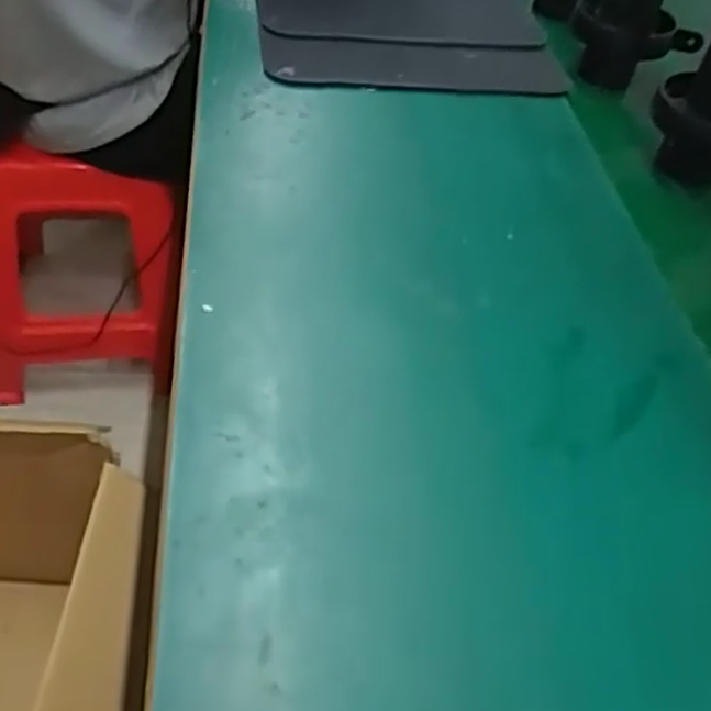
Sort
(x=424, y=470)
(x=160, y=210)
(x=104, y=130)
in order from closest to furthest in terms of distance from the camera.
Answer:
1. (x=424, y=470)
2. (x=104, y=130)
3. (x=160, y=210)

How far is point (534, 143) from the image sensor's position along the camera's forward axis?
670 mm

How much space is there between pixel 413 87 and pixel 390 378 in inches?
13.91

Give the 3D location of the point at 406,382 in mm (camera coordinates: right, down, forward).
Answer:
(31, 16, 494)

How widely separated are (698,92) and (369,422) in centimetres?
41.3

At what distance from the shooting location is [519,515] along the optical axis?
1.456ft

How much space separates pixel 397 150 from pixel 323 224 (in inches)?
5.00

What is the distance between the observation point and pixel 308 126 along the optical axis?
66.4cm

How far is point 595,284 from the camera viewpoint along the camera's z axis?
0.565m

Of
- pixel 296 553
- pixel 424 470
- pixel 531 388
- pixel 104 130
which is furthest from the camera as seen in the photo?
pixel 104 130

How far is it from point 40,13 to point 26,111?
193mm

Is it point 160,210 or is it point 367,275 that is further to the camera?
point 160,210

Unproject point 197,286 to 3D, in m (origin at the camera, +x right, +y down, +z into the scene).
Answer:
(-0.104, -0.045, 0.515)

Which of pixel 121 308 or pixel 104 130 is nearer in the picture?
pixel 104 130

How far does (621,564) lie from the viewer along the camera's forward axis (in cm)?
43.2

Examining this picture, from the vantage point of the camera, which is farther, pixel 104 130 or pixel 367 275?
pixel 104 130

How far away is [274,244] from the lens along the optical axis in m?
0.553

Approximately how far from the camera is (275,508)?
1.373 ft

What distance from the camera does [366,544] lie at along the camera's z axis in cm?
42.2

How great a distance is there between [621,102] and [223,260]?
0.508 m

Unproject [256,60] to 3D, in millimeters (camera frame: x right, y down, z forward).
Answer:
(-92, -274, 716)

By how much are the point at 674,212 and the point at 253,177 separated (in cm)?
37.8

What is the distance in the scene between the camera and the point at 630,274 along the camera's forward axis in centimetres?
57.3
